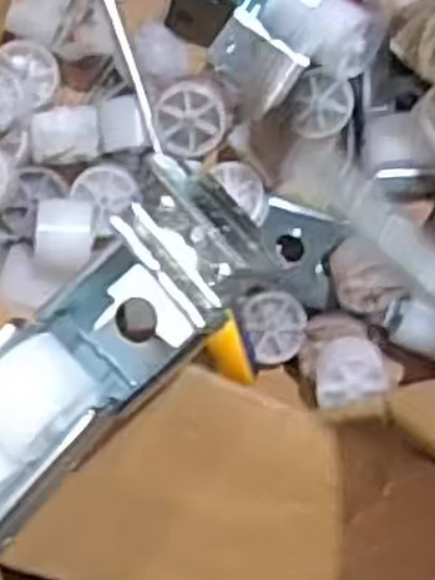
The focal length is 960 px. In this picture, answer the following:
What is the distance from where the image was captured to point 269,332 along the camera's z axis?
48.8 cm

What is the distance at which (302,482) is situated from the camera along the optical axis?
414mm

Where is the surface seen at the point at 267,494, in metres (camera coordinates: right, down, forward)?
(0.022, 0.086, 0.424)

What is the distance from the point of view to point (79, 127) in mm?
477

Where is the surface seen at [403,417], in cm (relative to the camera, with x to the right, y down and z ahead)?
(8.2, 5.5, 42.9)

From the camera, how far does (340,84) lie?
47.6 cm

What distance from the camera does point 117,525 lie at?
1.466ft

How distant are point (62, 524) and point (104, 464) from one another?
39 mm

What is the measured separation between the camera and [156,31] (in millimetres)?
494

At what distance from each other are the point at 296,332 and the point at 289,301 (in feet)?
0.052

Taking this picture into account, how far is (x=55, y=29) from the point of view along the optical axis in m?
0.469

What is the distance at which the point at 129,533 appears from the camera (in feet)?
1.470

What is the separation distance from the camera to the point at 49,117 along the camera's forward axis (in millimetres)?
474

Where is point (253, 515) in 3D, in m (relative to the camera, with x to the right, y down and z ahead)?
(0.016, 0.096, 0.433)
